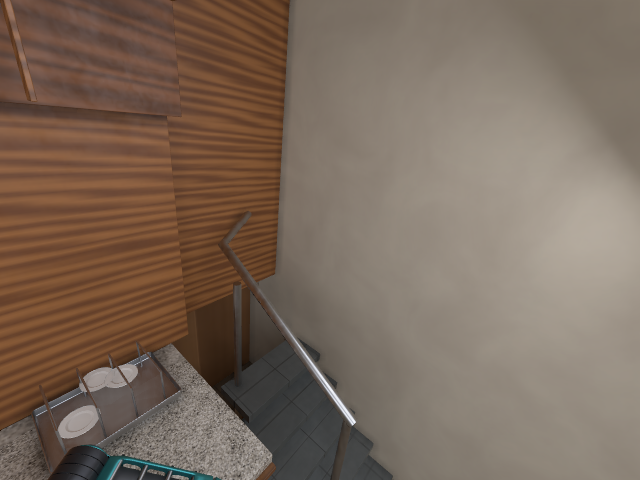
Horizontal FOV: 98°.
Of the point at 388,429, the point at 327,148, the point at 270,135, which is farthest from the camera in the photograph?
the point at 388,429

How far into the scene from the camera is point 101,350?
102.1 centimetres

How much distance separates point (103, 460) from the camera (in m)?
0.435

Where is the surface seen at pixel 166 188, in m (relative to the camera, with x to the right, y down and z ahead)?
(-0.560, -0.188, 1.011)

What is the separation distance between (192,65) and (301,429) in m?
1.783

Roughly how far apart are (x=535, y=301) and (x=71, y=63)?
4.849ft

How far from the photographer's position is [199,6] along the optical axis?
972 mm

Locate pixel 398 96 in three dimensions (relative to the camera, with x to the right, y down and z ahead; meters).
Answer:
(0.296, -0.542, 1.046)

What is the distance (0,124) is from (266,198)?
3.200 ft

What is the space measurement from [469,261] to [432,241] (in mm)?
149

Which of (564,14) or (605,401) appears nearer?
(564,14)

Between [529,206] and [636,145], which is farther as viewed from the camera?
[529,206]

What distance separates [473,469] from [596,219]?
1176 mm

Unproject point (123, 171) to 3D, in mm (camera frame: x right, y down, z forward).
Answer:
(-631, -220, 890)

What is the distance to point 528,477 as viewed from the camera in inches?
43.04

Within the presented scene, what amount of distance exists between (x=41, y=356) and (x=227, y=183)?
88.3cm

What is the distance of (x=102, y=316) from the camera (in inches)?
38.78

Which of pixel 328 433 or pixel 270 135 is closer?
pixel 270 135

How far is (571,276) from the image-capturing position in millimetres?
858

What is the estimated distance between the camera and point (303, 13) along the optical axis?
120.9cm

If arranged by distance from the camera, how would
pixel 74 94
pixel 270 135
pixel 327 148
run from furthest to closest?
pixel 270 135, pixel 327 148, pixel 74 94

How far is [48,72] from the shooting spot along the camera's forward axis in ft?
2.065

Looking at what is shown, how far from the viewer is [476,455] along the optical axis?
3.974 ft
